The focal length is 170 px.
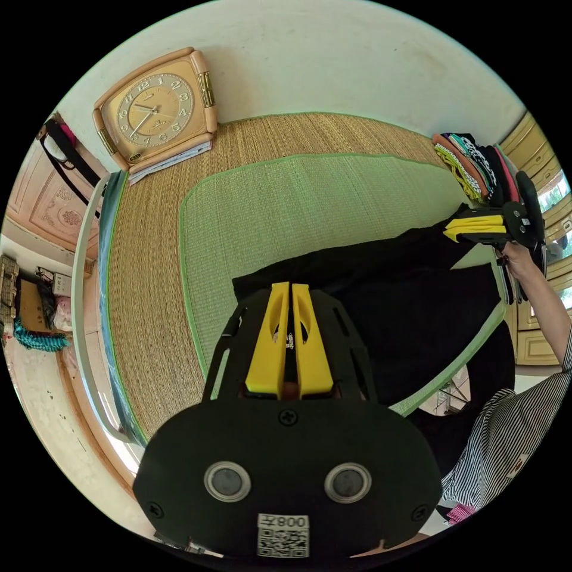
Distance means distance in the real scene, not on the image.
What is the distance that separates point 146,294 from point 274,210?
0.380 metres

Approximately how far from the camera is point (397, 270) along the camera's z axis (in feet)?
1.144

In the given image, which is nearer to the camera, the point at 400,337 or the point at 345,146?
the point at 400,337

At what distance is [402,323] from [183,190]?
67.1 centimetres

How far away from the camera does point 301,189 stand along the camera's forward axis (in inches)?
15.27

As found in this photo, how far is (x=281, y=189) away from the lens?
0.385 metres

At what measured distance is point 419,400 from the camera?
302mm

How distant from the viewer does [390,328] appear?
330 mm

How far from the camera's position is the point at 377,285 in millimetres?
339

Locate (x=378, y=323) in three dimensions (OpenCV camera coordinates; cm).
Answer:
(19.3, 6.8, 33.0)

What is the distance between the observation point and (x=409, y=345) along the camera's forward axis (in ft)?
1.070

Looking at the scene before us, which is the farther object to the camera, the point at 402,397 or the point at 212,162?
the point at 212,162

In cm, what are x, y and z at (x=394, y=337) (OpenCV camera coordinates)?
(23.6, 10.2, 32.7)

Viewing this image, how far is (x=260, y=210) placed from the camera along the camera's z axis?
1.222 ft

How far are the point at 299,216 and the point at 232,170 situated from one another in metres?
0.247

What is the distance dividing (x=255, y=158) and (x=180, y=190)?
23.8 centimetres

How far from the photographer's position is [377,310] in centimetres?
33.3

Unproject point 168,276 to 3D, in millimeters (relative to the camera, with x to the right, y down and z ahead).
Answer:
(-286, -37, 337)

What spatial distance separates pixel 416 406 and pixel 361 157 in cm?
76.2

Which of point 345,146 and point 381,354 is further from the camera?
point 345,146

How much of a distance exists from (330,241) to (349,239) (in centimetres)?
4.8
